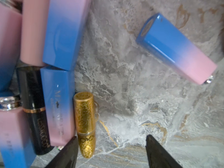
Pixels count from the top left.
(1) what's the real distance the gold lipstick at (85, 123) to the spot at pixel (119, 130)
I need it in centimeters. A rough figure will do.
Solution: 5 centimeters.
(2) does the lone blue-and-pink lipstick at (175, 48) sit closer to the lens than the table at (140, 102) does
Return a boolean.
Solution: True
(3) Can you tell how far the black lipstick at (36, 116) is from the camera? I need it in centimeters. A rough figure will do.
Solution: 8 centimeters.
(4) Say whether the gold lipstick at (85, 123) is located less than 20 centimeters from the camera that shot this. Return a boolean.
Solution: True
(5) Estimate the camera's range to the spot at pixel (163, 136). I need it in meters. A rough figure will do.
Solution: 0.13 meters.
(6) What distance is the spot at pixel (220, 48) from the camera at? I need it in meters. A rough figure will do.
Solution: 0.10 meters.
